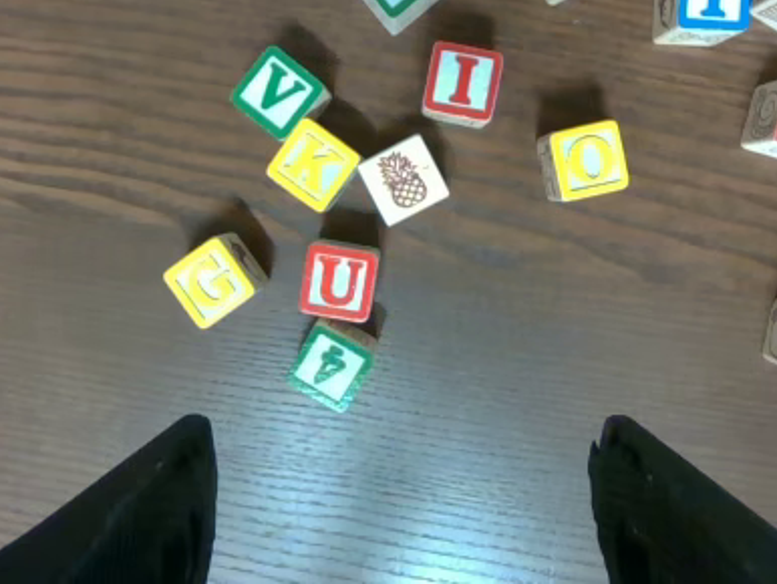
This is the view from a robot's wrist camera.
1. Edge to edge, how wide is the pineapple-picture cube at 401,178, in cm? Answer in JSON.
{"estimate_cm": 3.0}
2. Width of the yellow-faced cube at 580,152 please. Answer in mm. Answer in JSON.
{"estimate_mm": 33}
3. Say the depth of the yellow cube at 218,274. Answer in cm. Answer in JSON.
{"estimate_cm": 28.1}
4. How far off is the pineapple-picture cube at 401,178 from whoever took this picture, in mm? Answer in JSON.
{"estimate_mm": 278}
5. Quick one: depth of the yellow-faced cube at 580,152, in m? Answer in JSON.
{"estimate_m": 0.277}
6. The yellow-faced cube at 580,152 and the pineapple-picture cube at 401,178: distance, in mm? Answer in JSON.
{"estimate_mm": 77}
